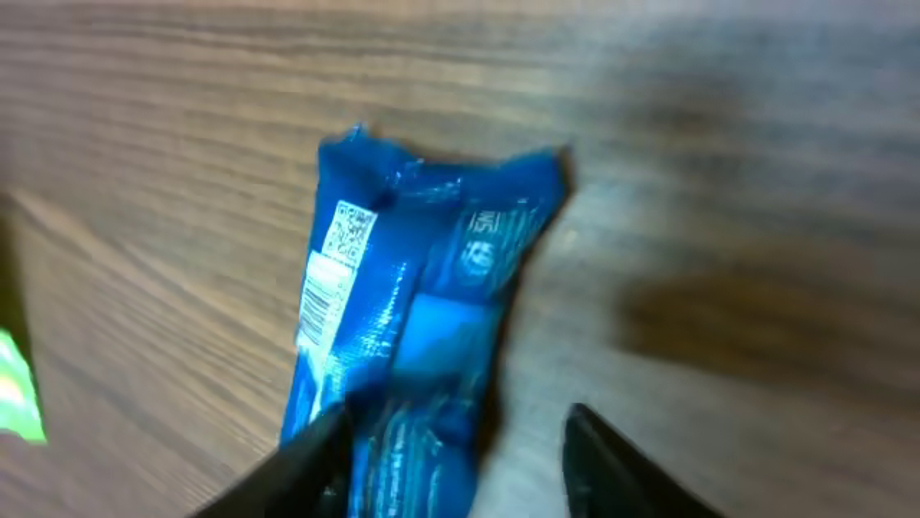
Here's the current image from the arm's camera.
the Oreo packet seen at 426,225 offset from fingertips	left 0.6 centimetres / up 3.5 centimetres / forward 2.3 centimetres
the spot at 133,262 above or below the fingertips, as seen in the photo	above
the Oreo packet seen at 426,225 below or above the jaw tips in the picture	above
